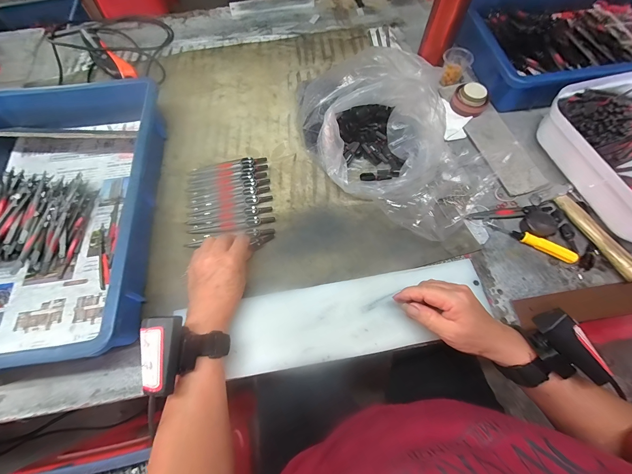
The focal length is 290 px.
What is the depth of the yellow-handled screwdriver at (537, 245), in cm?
40.5
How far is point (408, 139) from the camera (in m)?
0.384
